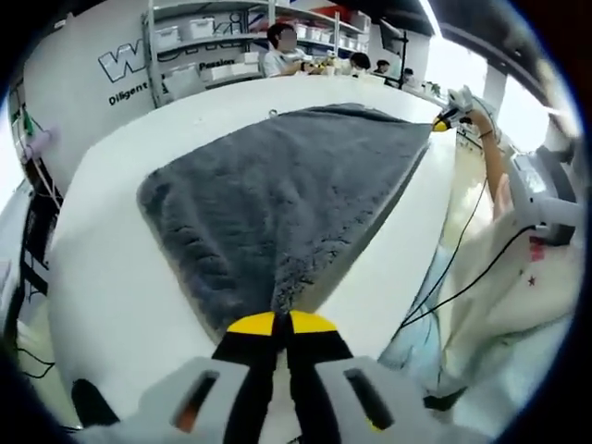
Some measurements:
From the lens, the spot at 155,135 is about forty-two centimetres away.
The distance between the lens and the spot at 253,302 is thirteen centimetres.
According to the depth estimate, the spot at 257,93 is sixty-five centimetres from the camera.
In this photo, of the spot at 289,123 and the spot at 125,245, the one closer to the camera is the spot at 125,245.
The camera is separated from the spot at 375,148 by thirty-one centimetres.
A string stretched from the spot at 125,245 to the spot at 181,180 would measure twelve centimetres.
